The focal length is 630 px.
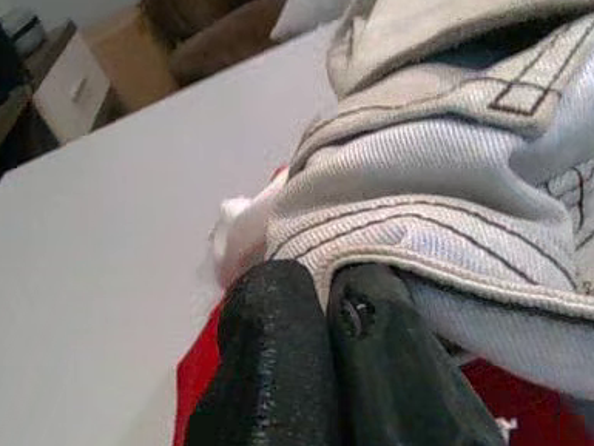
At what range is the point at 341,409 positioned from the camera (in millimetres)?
67

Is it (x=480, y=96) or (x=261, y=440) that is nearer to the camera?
(x=261, y=440)

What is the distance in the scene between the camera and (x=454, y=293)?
9.9 cm

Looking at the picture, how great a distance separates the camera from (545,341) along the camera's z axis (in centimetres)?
10.3

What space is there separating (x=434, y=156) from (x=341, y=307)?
0.046 meters

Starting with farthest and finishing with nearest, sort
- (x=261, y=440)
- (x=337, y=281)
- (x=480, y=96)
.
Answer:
(x=480, y=96) → (x=337, y=281) → (x=261, y=440)

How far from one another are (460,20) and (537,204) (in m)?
0.054

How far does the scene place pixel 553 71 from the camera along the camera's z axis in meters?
0.125

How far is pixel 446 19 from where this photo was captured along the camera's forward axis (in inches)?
6.19

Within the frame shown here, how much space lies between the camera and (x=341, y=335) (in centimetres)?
7.7

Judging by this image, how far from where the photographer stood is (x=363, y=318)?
0.254 ft

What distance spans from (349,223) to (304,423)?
0.167 ft

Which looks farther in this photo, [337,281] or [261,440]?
[337,281]

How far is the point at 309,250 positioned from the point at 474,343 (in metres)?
0.031

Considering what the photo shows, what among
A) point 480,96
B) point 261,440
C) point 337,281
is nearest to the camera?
point 261,440

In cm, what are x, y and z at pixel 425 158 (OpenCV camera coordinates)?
(2.4, -1.2, 11.6)

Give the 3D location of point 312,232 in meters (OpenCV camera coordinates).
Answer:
(0.003, 0.002, 0.109)

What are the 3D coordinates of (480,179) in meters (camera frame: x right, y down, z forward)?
(0.033, -0.008, 0.116)

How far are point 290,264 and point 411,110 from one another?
0.163 ft

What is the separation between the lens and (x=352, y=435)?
64mm

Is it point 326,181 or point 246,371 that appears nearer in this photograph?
point 246,371

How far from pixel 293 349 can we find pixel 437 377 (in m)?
0.016

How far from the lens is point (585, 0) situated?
0.135m
